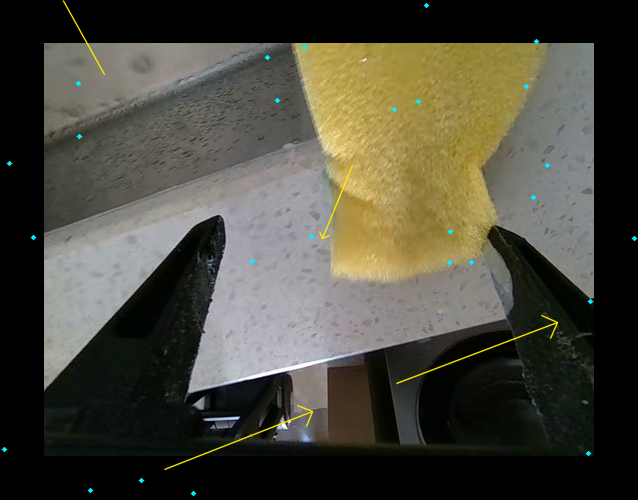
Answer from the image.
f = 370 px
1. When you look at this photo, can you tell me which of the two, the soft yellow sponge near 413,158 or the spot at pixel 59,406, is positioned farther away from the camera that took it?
the soft yellow sponge near 413,158
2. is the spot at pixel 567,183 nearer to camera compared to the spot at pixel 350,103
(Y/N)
N
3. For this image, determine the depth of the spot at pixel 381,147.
about 10.1 cm
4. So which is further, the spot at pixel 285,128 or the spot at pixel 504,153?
the spot at pixel 285,128
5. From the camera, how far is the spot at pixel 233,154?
about 15.5 cm
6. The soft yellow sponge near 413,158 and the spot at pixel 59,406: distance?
about 9.5 cm
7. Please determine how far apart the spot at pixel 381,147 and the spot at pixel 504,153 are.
about 5.4 cm
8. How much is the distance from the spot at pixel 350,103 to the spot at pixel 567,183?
about 9.2 cm
